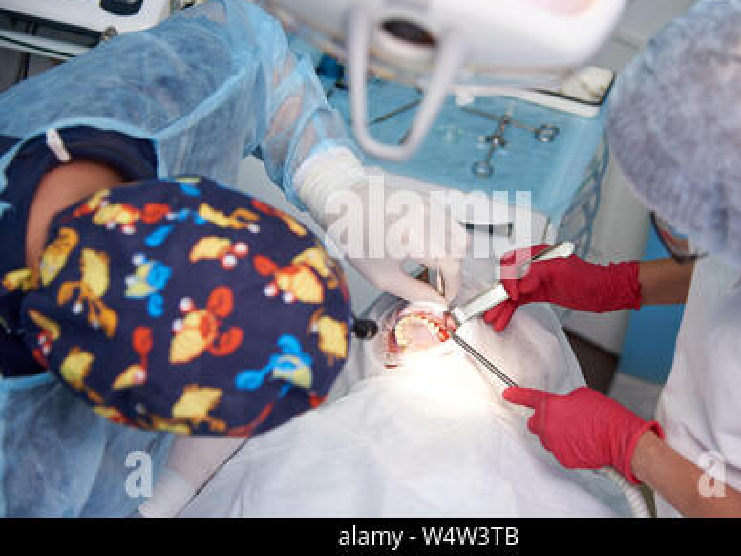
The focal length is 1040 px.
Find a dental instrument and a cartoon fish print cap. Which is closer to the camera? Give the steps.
Dental instrument: pixel (499, 287), depth ≈ 111.6 cm
Cartoon fish print cap: pixel (190, 308), depth ≈ 76.0 cm
Compare the depths: 76.0 < 111.6
Closer to the camera: cartoon fish print cap
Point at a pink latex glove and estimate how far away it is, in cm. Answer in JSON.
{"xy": [585, 428], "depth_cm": 102.3}
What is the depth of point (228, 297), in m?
0.764
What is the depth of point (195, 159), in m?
1.039
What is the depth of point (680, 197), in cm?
85.3
